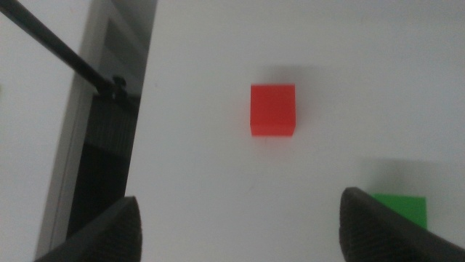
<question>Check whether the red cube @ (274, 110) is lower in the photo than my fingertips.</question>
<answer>No</answer>
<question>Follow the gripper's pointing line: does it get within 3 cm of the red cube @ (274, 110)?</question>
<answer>No</answer>
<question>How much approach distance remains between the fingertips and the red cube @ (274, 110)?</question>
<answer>23.8 cm</answer>
